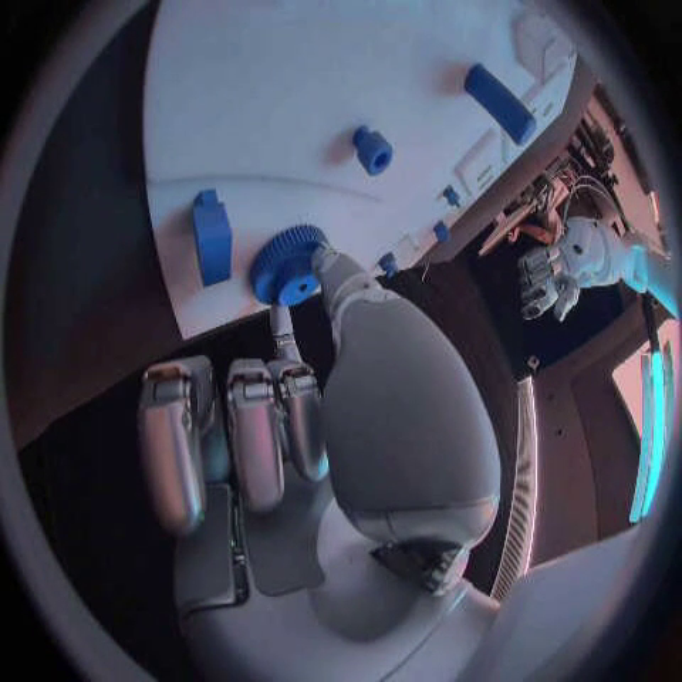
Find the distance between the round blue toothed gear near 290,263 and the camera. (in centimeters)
11.2 centimeters
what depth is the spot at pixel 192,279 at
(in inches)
3.4 inches
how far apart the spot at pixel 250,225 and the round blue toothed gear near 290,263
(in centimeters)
3.3 centimeters
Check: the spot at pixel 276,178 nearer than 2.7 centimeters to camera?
no
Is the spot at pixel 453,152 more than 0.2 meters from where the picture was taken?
no
